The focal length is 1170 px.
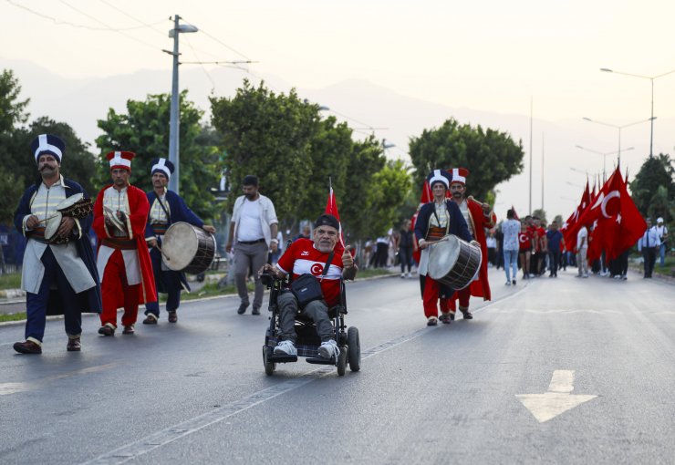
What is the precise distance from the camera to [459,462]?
589 centimetres

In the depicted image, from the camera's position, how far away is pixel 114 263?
1352 centimetres

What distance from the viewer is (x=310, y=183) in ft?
130

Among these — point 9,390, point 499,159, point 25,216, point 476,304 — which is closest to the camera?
point 9,390

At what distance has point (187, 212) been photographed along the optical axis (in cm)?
1584

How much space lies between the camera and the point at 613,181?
1348 inches

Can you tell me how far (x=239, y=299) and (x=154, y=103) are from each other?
2551 centimetres

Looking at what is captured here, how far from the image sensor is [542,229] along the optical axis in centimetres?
3900

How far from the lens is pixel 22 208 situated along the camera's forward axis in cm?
1138

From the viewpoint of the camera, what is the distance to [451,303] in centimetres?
1631

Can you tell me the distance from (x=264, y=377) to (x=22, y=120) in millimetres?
45685

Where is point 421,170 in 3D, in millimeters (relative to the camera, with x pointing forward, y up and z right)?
(78375, 4121, 5647)

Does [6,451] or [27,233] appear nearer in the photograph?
[6,451]

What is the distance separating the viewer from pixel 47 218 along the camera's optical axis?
1124cm

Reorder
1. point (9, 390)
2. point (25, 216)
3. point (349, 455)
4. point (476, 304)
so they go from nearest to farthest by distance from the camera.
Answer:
point (349, 455), point (9, 390), point (25, 216), point (476, 304)

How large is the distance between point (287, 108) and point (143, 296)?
20741 millimetres

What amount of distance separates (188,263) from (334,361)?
643 cm

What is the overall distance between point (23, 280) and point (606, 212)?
25582 millimetres

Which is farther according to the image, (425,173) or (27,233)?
(425,173)

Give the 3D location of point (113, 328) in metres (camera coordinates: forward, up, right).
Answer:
(13.27, -1.09, -2.54)

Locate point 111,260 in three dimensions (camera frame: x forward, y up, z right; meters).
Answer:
(13.52, -0.32, -2.61)

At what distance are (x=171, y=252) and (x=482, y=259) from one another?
461 cm
